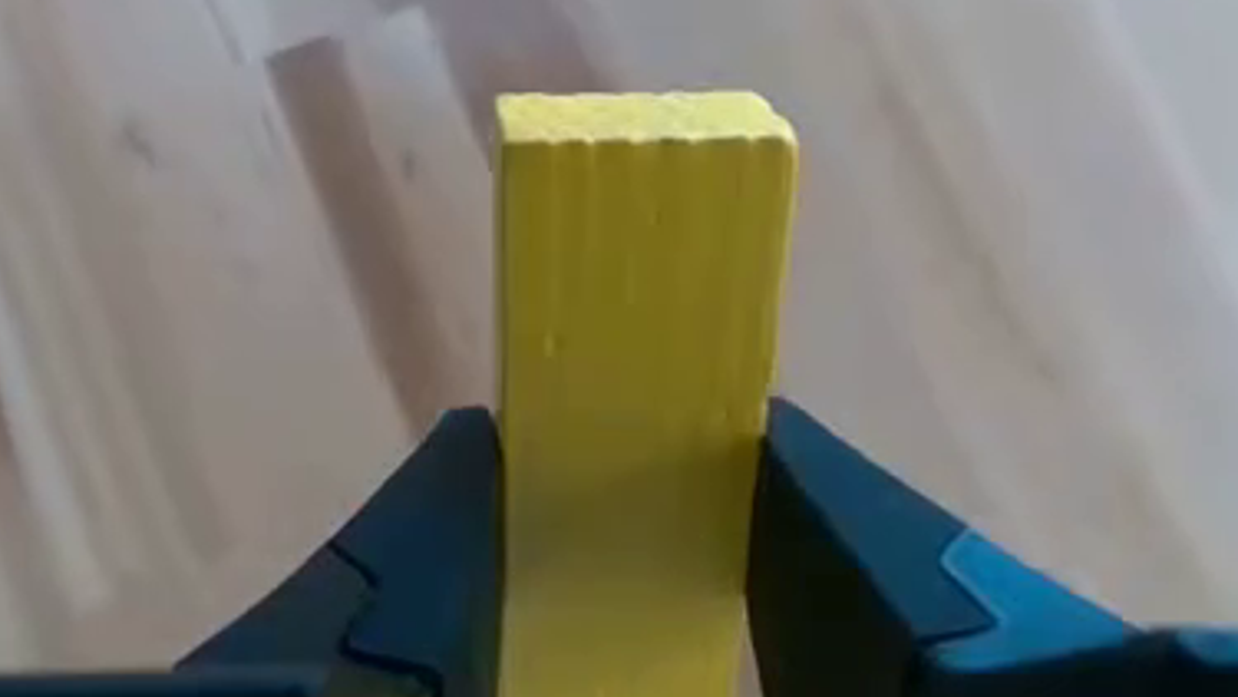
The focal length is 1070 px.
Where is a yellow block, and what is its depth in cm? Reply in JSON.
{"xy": [645, 180], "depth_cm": 8.3}
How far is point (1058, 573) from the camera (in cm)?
27.5
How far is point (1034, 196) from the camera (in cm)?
29.4
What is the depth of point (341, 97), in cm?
28.1
